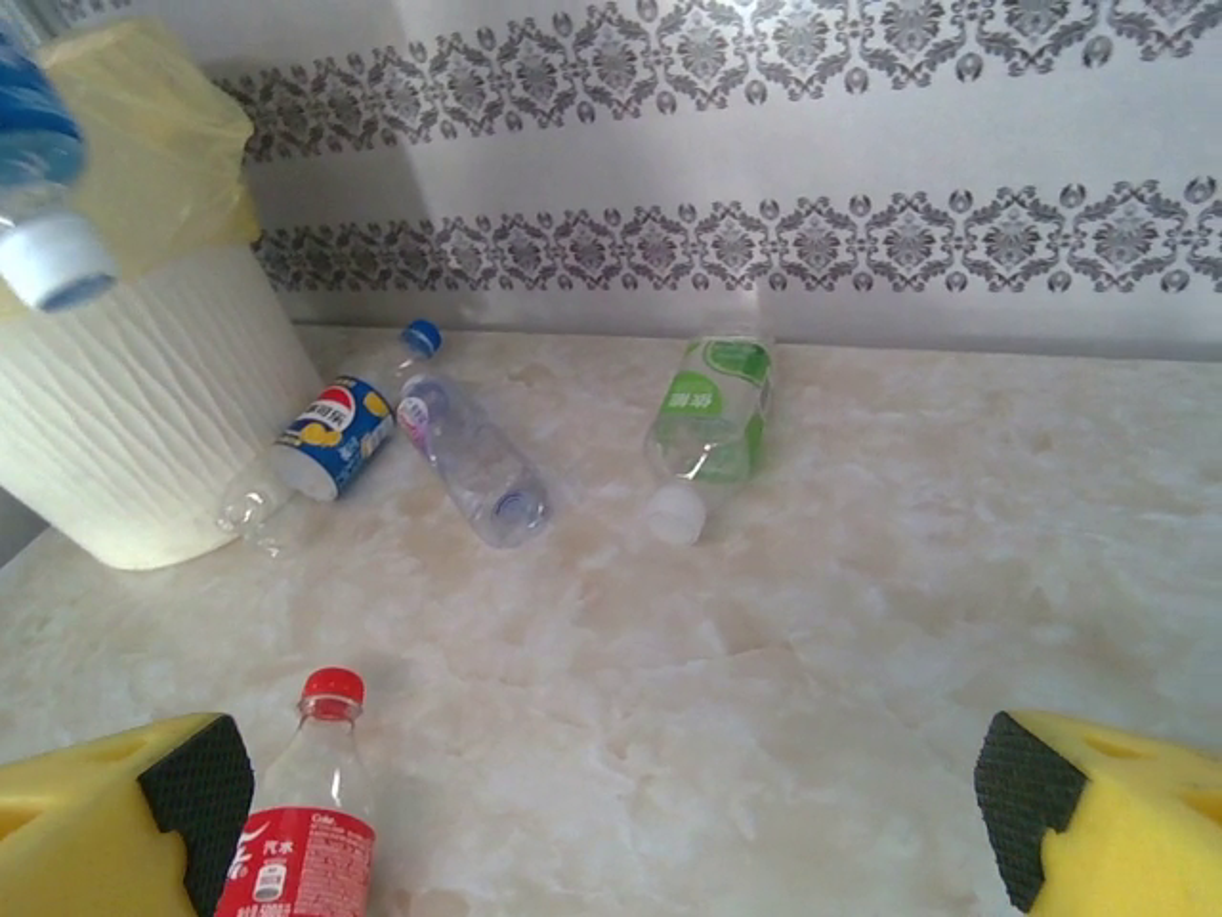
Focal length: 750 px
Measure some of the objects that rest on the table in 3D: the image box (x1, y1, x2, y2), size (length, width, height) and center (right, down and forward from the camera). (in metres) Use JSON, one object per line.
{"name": "green label plastic bottle", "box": [645, 336, 773, 544], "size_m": [0.142, 0.055, 0.058], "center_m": [0.061, -0.006, 0.454]}

